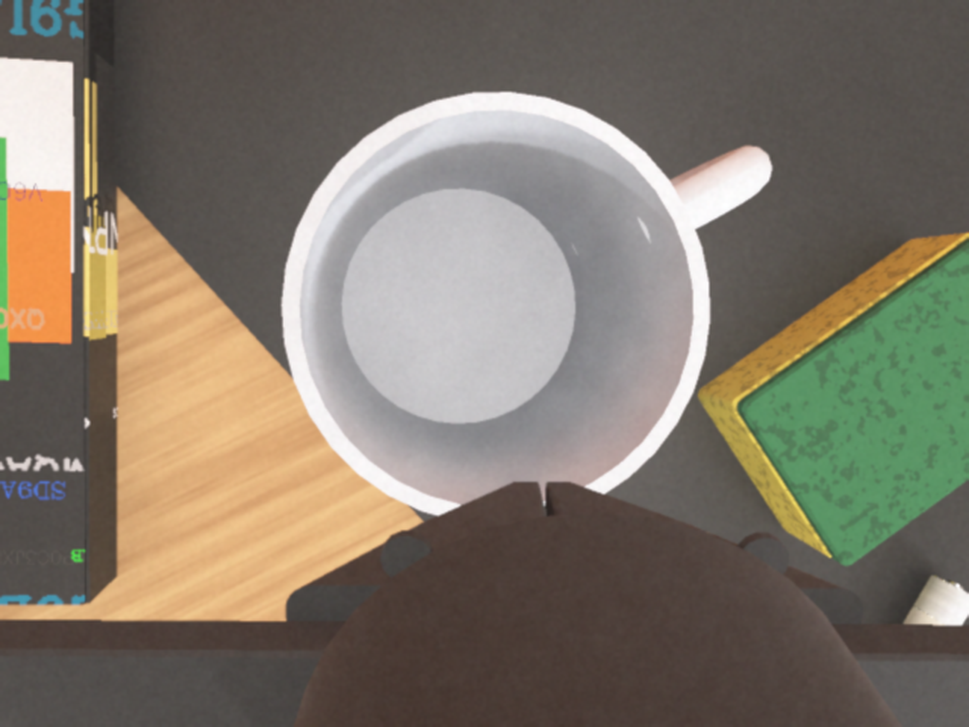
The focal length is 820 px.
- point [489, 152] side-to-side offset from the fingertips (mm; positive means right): -8
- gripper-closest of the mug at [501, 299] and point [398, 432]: point [398, 432]
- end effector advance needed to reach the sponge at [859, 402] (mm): 97
